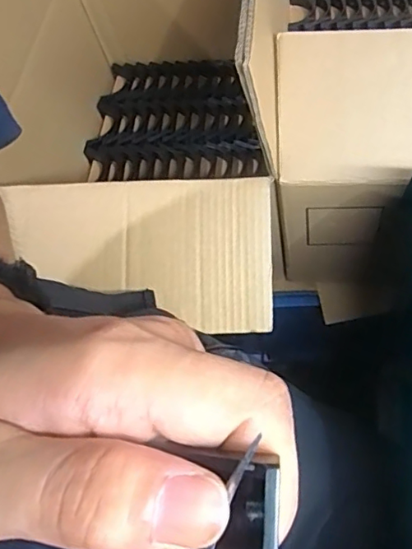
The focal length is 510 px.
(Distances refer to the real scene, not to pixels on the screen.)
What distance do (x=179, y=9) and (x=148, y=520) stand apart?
79.3 centimetres

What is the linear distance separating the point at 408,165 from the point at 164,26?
1.678 feet

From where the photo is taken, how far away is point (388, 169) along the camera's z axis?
0.487 m

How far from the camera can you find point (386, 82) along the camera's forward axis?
480 mm

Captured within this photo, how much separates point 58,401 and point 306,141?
42.9cm

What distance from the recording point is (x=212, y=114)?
814 millimetres

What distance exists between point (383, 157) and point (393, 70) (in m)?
0.093

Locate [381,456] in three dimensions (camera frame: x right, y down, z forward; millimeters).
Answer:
(174, 169, 502)

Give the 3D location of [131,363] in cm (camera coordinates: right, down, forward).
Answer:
(-1.6, 1.9, 13.3)

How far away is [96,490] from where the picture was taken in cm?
12.1

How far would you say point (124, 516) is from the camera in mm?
120

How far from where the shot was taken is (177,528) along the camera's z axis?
121 mm

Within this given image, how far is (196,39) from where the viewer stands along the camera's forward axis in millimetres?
802

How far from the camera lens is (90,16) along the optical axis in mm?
792

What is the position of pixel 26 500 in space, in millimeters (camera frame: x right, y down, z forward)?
(-35, 44, 125)

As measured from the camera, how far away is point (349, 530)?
0.468 m
